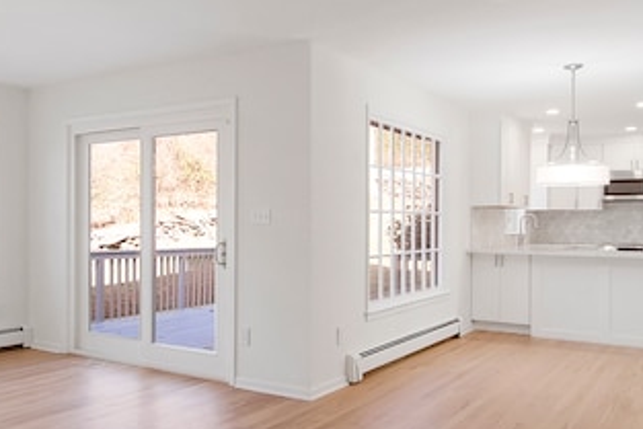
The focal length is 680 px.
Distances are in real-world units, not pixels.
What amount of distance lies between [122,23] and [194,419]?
99.7 inches

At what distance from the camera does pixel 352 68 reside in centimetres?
525

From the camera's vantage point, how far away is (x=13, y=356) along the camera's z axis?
5765mm

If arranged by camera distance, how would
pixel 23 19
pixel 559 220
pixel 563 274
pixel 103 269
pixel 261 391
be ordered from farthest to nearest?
pixel 559 220
pixel 563 274
pixel 103 269
pixel 261 391
pixel 23 19

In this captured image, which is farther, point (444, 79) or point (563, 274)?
point (563, 274)

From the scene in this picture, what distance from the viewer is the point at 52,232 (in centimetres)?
604

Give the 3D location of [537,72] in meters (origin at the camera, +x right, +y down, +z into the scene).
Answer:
(1.73, -1.16, 5.81)

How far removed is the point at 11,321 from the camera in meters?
6.07

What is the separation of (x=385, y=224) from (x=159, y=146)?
2.01 metres

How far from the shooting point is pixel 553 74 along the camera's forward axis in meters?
5.88

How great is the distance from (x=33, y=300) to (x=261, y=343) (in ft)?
8.84

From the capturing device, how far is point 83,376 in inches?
200

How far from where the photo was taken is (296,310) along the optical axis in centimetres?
471

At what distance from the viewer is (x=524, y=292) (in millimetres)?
7458

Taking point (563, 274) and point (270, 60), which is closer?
point (270, 60)

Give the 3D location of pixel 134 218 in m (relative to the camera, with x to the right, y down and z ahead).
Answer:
(-1.61, 0.04, 5.63)

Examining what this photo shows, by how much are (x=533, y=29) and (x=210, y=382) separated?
3.30 meters

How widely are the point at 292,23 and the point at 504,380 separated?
309 cm

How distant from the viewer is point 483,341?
23.0 ft

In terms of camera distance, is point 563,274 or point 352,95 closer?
point 352,95

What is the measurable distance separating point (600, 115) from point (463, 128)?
5.93 feet

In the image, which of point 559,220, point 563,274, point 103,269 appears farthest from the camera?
point 559,220

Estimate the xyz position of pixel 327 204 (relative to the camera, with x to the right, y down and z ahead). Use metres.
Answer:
(0.03, -0.07, 4.92)
